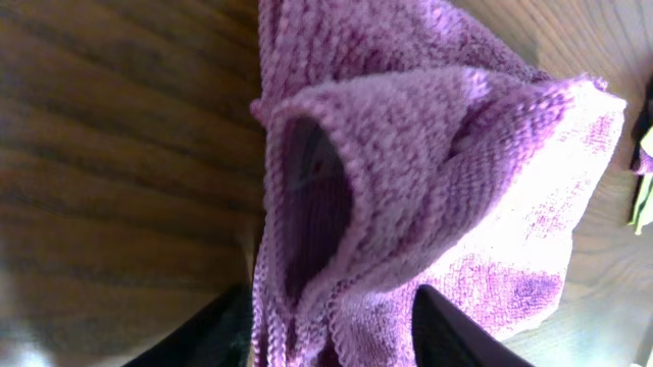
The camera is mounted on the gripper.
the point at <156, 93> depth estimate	76 mm
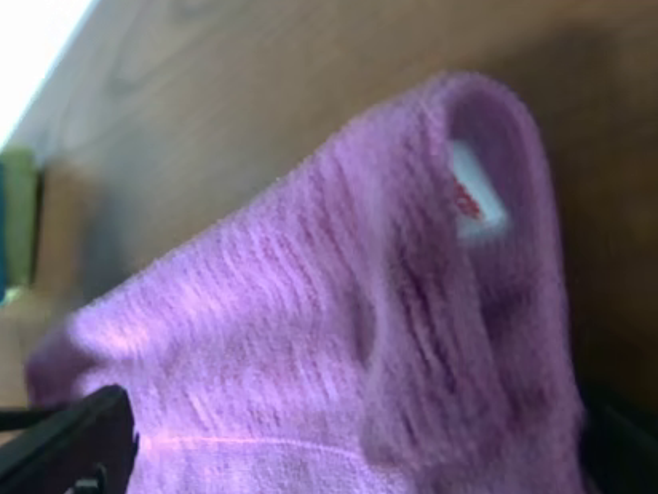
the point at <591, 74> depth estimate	101 mm
